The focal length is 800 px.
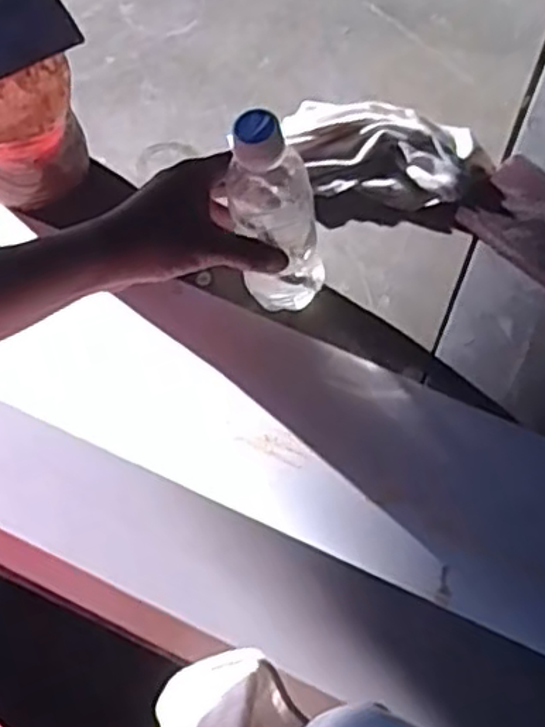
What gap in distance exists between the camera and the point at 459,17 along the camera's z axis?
0.788 metres

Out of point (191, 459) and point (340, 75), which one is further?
point (340, 75)

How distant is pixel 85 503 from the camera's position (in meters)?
0.536

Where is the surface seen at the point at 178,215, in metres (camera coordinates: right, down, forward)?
(-0.061, -0.095, 0.508)

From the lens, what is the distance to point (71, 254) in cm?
45.1

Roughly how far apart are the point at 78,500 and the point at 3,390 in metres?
0.103

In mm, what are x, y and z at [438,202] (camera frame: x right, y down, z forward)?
(139, -137, 687)

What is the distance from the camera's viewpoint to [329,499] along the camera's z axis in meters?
0.573

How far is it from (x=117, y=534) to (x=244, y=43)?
478 millimetres

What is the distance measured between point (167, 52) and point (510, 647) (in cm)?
57.7

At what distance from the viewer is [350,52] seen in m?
0.760

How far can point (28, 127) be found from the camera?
0.581 metres

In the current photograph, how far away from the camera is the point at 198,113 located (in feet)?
2.351

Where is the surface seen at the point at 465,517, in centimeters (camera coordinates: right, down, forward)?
(13.2, 10.6, 57.3)

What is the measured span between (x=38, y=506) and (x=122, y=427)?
8.5cm

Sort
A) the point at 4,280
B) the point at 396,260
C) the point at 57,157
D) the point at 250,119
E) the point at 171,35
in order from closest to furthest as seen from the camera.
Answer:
the point at 4,280 < the point at 250,119 < the point at 57,157 < the point at 396,260 < the point at 171,35

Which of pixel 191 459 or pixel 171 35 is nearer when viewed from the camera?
pixel 191 459

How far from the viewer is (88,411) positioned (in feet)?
1.915

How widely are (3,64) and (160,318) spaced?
0.743 ft

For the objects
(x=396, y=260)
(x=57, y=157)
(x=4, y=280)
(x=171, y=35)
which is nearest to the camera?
(x=4, y=280)

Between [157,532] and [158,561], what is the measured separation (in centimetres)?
1.8

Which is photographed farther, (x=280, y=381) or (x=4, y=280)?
(x=280, y=381)

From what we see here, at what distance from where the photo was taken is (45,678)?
1.135 meters
